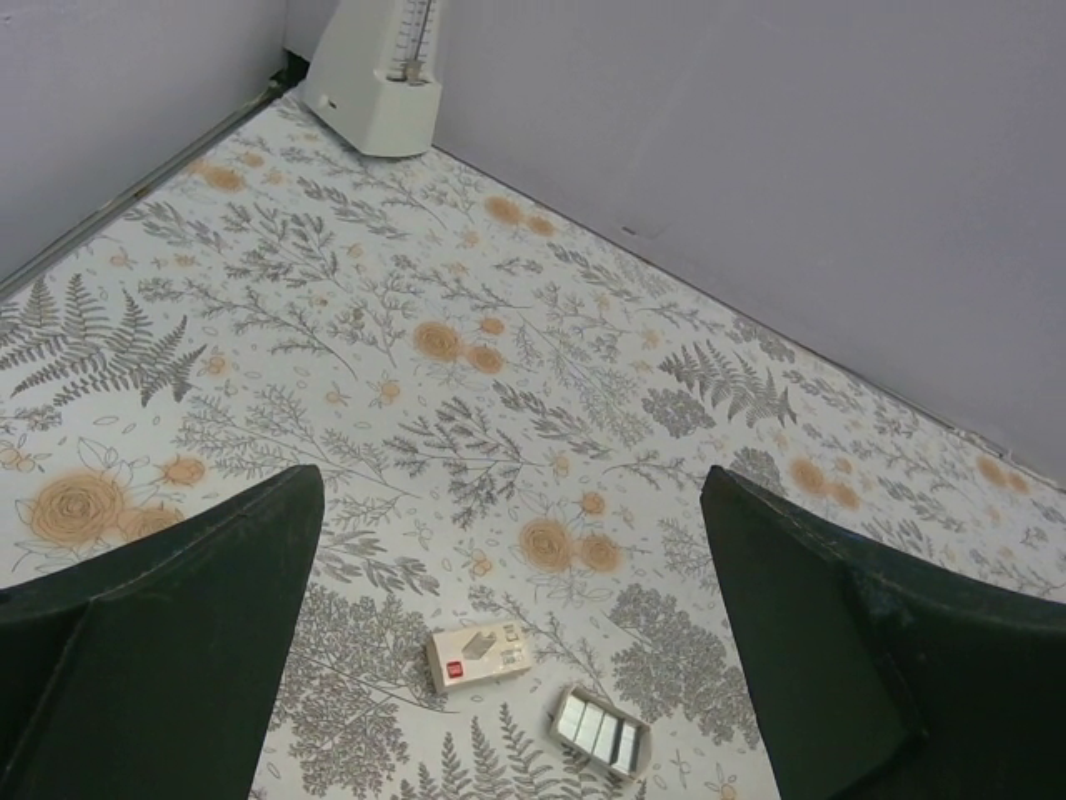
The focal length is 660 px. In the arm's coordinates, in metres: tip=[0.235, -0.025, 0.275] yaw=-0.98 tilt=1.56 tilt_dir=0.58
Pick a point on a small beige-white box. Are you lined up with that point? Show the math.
Small beige-white box: at (468, 657)
Going straight down, the gripper lands at: (314, 728)
Gap right in the image ≈ 0.075 m
Gap up in the image ≈ 0.040 m
Image right, in the arm's axes = (cos(yaw), sin(yaw)) = (cos(-0.98), sin(-0.98)) = (0.557, -0.830)
Image up, in the arm's axes = (-sin(yaw), cos(yaw)) = (0.830, 0.557)
Move = gap right × image right + gap up × image up = 0.075 × (0.557, -0.830) + 0.040 × (0.830, 0.557) = (0.075, -0.040) m
Goal = tip + move = (0.235, -0.025) + (0.075, -0.040) = (0.310, -0.065) m
Length of the move = √(0.075² + (-0.040)²) = 0.085 m
Lined up (within 0.02 m)? 0.085 ≥ 0.02, so no
